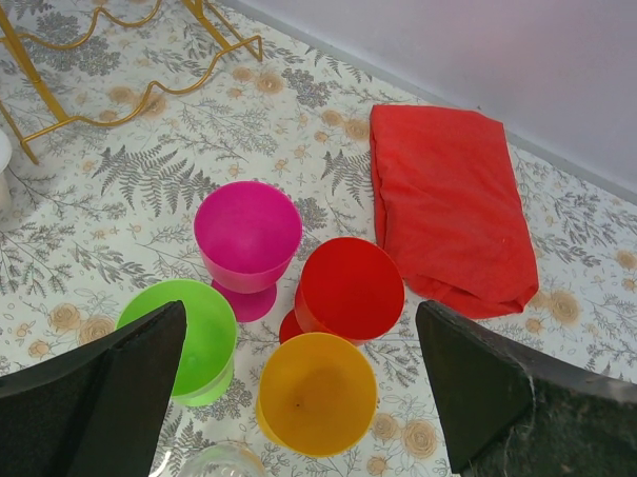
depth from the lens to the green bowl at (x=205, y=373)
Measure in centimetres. 30.8 cm
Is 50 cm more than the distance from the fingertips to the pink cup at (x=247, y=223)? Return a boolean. true
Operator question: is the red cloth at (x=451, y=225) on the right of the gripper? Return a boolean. true
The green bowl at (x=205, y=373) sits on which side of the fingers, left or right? left
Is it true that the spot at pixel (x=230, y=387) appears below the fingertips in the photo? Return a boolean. true
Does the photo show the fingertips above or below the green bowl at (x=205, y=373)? above
